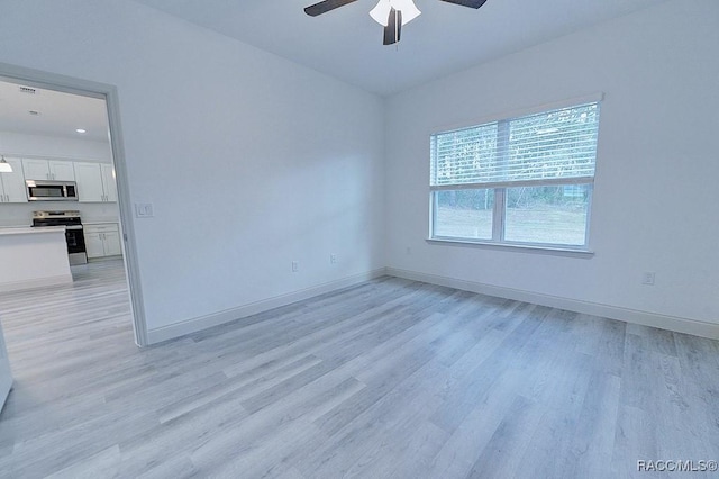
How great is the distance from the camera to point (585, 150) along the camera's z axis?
284 cm

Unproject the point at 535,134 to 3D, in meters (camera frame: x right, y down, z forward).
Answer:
(1.96, -1.17, 3.12)

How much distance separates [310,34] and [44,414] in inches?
137

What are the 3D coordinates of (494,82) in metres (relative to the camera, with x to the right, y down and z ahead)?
(1.59, -1.85, 3.30)

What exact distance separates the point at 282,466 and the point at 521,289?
123 inches

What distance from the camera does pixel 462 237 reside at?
388cm

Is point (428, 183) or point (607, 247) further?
point (428, 183)

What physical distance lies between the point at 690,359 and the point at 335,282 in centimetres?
339

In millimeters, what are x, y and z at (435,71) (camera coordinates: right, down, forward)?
(957, -2119, 3539)

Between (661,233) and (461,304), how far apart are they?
1895 millimetres

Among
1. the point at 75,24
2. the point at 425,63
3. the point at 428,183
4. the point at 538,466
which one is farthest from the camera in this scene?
the point at 428,183

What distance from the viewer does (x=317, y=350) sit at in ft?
7.63

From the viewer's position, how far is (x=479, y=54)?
314 cm

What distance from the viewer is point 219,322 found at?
9.46 feet

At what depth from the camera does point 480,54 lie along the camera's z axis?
3.14m

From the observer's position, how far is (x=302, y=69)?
3.36 metres

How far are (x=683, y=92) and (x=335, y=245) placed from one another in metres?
3.69

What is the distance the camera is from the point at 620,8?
2422mm

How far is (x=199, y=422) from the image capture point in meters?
1.56

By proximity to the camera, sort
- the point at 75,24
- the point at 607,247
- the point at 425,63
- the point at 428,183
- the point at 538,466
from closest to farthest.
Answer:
the point at 538,466, the point at 75,24, the point at 607,247, the point at 425,63, the point at 428,183

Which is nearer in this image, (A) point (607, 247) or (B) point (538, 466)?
(B) point (538, 466)

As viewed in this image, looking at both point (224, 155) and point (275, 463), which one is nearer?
point (275, 463)

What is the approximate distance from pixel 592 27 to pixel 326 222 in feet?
11.2
